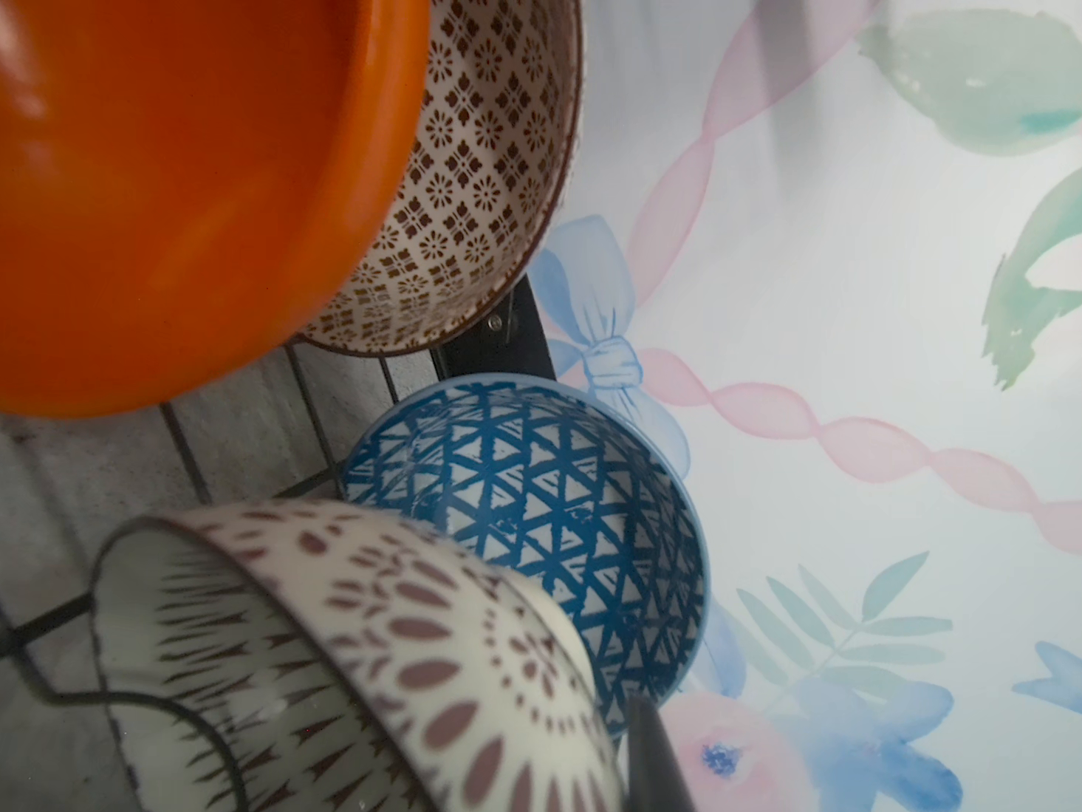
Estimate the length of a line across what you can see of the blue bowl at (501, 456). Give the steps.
Actual size ≈ 10.6 cm
Opposite edges: (413, 395), (696, 643)
Size in pixels = √((696 - 413)² + (643 - 395)²) = 376 px
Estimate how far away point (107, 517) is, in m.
0.107
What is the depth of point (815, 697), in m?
0.298
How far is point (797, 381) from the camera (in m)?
0.249
